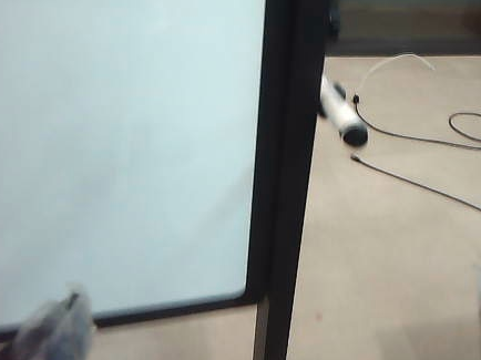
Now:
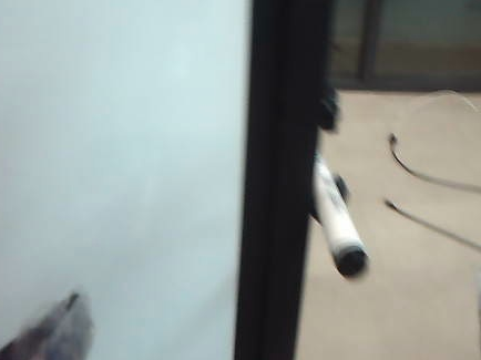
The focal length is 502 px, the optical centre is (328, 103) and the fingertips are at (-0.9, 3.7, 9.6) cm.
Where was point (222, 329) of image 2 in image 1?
[239, 220]
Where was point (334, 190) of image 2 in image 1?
[336, 93]
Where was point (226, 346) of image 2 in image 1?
[242, 235]
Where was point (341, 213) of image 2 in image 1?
[343, 106]
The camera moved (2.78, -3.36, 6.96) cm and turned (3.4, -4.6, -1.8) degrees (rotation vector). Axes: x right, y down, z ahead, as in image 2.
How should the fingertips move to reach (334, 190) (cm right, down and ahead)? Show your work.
Same point in image 1: (336, 93)
Lens distortion: small
Without the rotation = (336, 93) rotated by (-3.4, 4.6, 1.8) degrees = (376, 124)
Parallax in y = 124 - 190 = -66 px
Pixels from centre = 124 - 103 = 21 px
Depth = (focal length * move down - pixels from centre * move ahead) / parallax = (502 * (-3.36) - 21 * 6.96) / (-66) = (-1686.72 - 146.16) / (-66) = -1832.88 / (-66) = 27.8 cm
Right of the camera = (x - centre x) * depth / focal length = (334 - 328) * 27.8 / 502 = 0.3 cm
Down from the camera = (y - centre y) * depth / focal length = (190 - 103) * 27.8 / 502 = 4.8 cm
From the fingertips = (right, down, depth) - fingertips = (0.3, 4.8, 27.8) - (-0.9, 3.7, 9.6) = (1.2, 1.1, 18.2) cm
If I closed now, would that point be between the fingertips? no
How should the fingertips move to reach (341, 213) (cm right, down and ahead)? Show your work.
Same point in image 1: (343, 106)
Lens distortion: small
Without the rotation = (343, 106) rotated by (-3.4, 4.6, 1.8) degrees = (383, 137)
Parallax in y = 137 - 213 = -76 px
Pixels from centre = 137 - 103 = 34 px
Depth = (focal length * move down - pixels from centre * move ahead) / parallax = (502 * (-3.36) - 34 * 6.96) / (-76) = (-1686.72 - 236.64) / (-76) = -1923.36 / (-76) = 25.3 cm
Right of the camera = (x - centre x) * depth / focal length = (341 - 328) * 25.3 / 502 = 0.7 cm
Down from the camera = (y - centre y) * depth / focal length = (213 - 103) * 25.3 / 502 = 5.5 cm
From the fingertips = (right, down, depth) - fingertips = (0.7, 5.5, 25.3) - (-0.9, 3.7, 9.6) = (1.6, 1.8, 15.7) cm
If I closed now, would that point be between the fingertips? no
